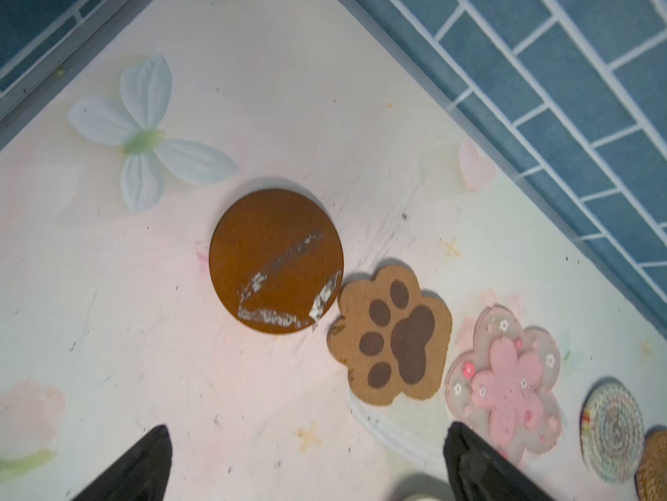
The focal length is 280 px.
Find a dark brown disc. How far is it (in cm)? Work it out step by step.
Pixel: (277, 265)
Edge pixels: (209, 261), (343, 261)
Size in pixels = 343 - 209 = 134 px
Real size ≈ 11.1 cm
Depth = focal length · real size / size in pixels = 280 · 11.1 / 134 = 23.2 cm
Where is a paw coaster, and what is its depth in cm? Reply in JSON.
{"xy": [390, 335], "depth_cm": 26.2}
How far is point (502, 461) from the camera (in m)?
0.072
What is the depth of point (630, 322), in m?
0.386
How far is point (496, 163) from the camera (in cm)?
33.5
